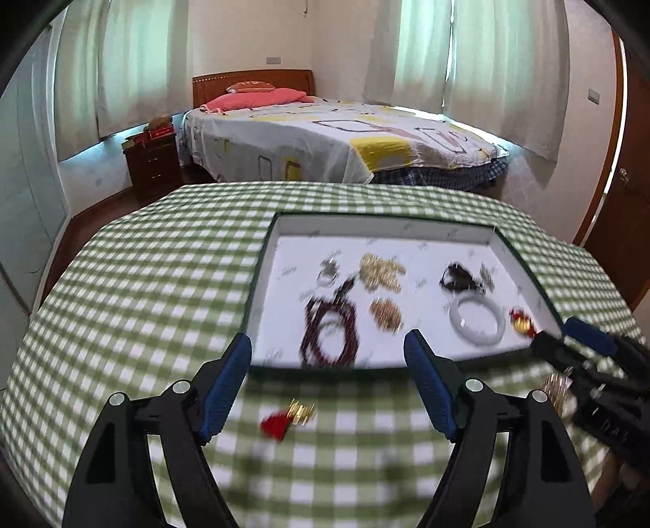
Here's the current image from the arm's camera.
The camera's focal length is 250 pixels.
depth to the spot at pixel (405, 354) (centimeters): 11.0
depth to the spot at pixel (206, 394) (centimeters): 7.0
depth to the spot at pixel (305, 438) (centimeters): 14.8
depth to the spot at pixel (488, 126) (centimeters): 117.6
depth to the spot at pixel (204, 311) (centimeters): 22.9
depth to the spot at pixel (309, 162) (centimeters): 63.6
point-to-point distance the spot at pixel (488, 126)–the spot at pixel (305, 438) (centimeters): 182.6
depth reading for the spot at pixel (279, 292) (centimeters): 25.2
